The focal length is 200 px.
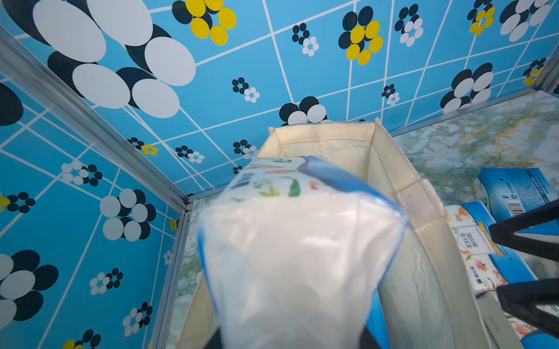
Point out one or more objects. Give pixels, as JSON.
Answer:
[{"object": "blue-and-white tissue pack", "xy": [302, 242]}]

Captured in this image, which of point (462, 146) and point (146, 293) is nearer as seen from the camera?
point (146, 293)

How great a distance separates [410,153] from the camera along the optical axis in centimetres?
54.0

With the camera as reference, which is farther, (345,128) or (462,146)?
(462,146)

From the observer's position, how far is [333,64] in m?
0.476

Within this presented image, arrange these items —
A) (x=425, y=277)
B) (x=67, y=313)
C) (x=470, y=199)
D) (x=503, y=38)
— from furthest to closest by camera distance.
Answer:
1. (x=503, y=38)
2. (x=470, y=199)
3. (x=67, y=313)
4. (x=425, y=277)

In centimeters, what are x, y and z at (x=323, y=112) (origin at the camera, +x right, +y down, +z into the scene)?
(10.1, -13.8, 56.2)

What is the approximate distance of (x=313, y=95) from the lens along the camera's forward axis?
20.52 inches

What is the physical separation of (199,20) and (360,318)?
47.0 centimetres

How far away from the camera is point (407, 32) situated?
45.7cm

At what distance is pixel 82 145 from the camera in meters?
0.427

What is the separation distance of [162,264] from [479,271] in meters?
0.696

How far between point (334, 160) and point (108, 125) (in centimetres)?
54.1

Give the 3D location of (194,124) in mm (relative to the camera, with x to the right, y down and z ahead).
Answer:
(-246, -99, 511)

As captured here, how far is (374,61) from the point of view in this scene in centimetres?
48.9

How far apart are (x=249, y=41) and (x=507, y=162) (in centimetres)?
65.2

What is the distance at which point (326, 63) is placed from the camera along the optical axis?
0.472 metres

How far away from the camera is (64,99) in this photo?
0.396 metres
